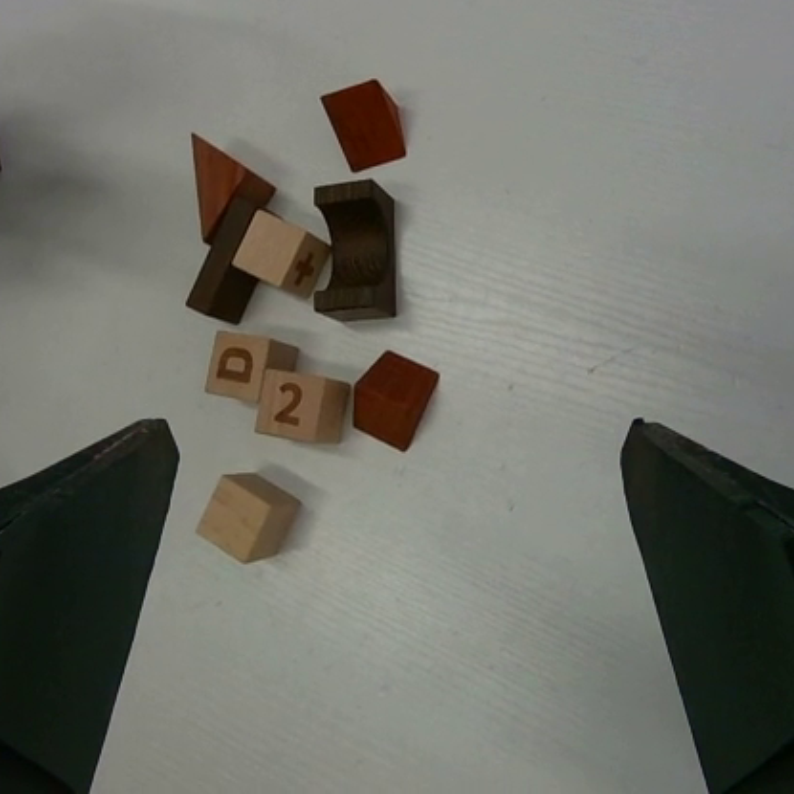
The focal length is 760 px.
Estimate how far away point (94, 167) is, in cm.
43.1
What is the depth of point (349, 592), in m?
0.346
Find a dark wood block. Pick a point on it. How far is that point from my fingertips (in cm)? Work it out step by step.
Where the fingertips would meet: at (393, 437), depth: about 14.9 cm
Dark wood block: at (393, 393), depth: about 33.6 cm
Forward = object depth - fingertip depth = 33.6 - 14.9 = 18.7 cm
Right of the fingertips: about 0.0 cm
Down from the fingertips: about 0.6 cm
Distance = sqrt(forward^2 + right^2 + down^2) = sqrt(18.7^2 + 0.0^2 + 0.6^2) = 18.7 cm
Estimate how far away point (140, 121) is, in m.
0.425
